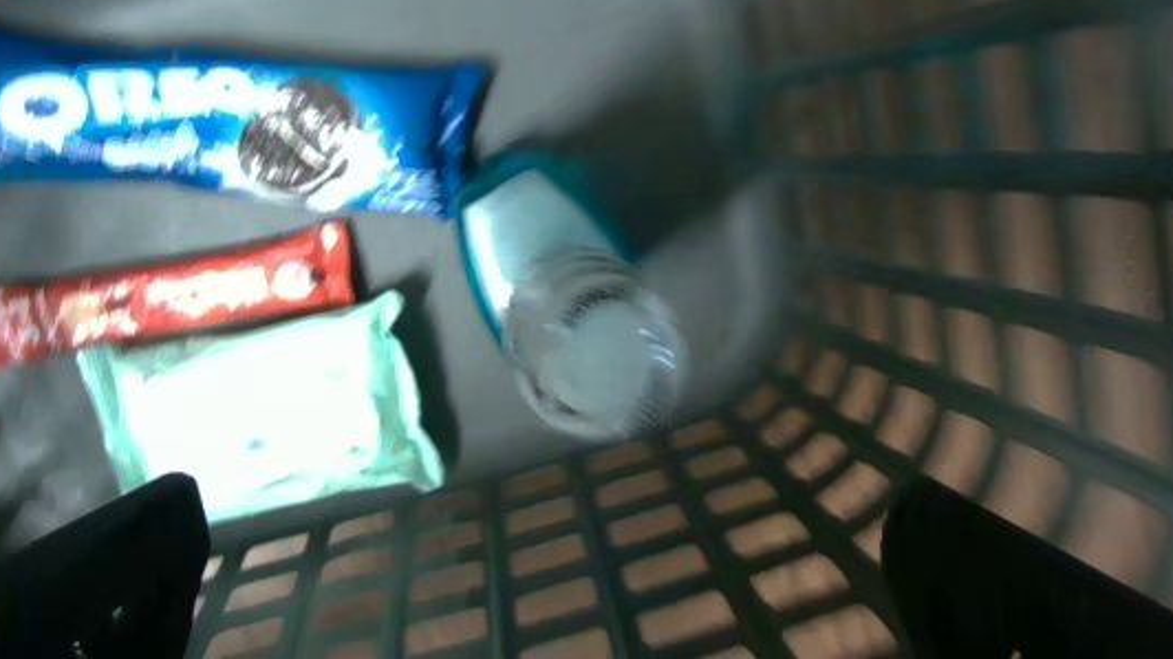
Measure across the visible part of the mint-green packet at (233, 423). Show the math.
Actual size ≈ 12.5 cm
Edge pixels: (107, 447), (414, 390)
Size in the image = √((414 − 107)² + (447 − 390)²) = 312 px
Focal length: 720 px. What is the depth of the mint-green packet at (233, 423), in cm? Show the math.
Depth = focal length × actual size ÷ size in the image = 720 × 12.5 ÷ 312 = 28.8 cm
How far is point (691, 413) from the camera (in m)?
0.310
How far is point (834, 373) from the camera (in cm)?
26.6
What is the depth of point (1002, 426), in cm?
19.3
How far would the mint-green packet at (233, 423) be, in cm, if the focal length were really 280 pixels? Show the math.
Depth = focal length × actual size ÷ size in the image = 280 × 12.5 ÷ 312 = 11.2 cm
